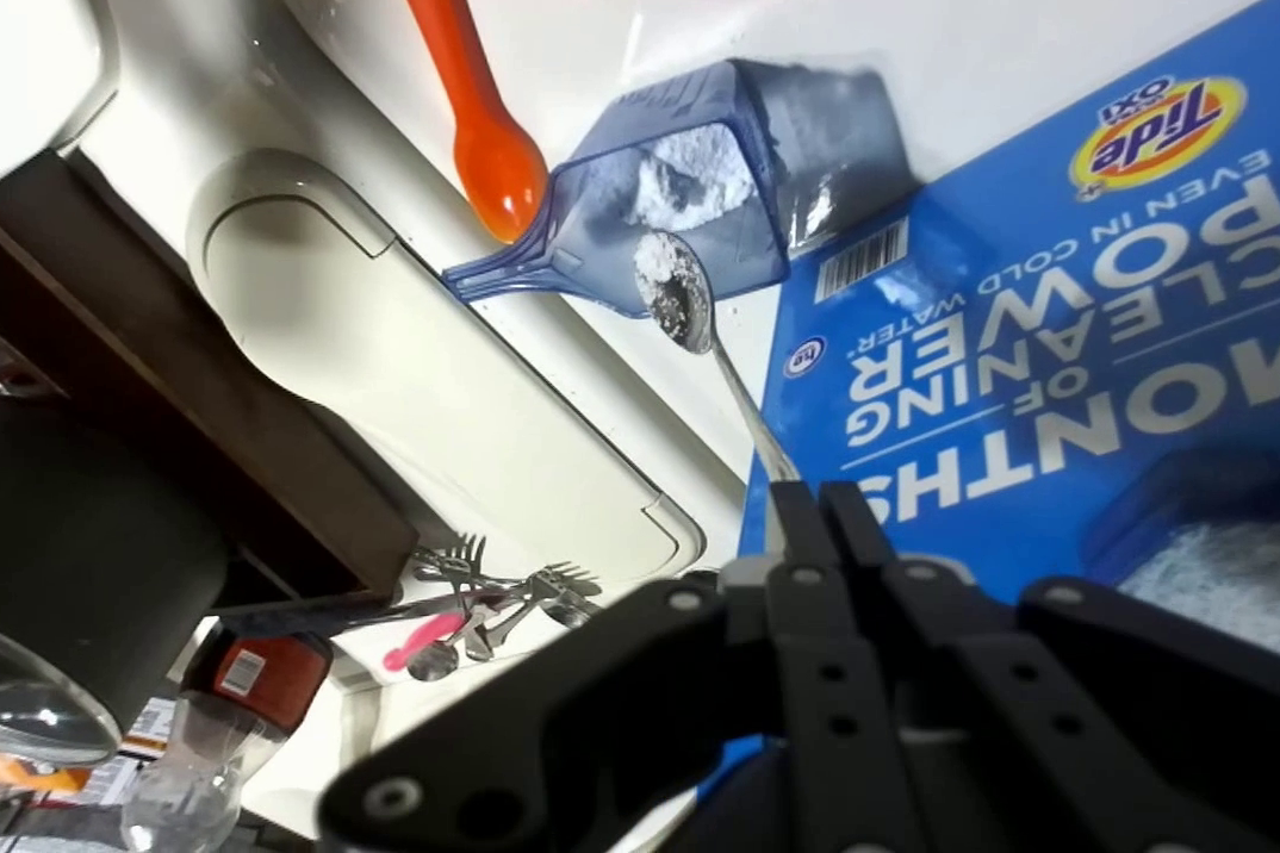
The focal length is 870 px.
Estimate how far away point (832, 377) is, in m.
0.294
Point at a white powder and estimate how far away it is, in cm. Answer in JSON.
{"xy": [696, 184], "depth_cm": 28.5}
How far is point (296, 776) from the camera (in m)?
0.819
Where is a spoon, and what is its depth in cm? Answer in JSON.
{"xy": [670, 271], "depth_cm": 26.5}
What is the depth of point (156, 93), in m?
0.379
